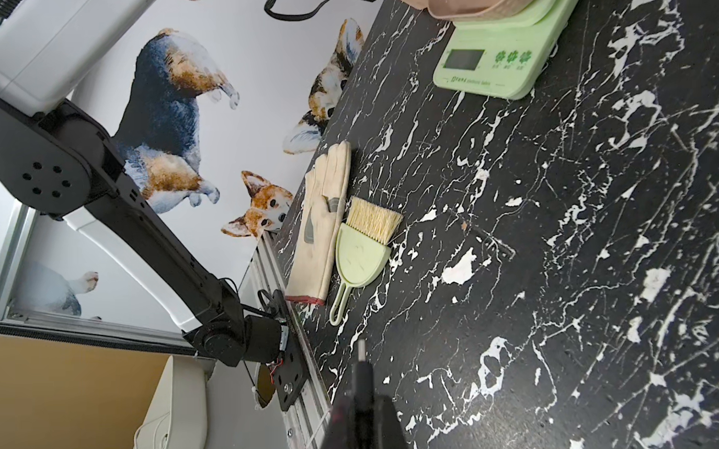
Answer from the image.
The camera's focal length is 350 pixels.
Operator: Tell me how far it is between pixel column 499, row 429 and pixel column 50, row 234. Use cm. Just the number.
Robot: 80
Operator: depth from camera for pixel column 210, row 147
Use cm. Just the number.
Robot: 71
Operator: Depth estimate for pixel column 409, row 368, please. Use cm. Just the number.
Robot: 34
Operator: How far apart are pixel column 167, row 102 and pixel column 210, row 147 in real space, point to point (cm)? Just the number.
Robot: 10
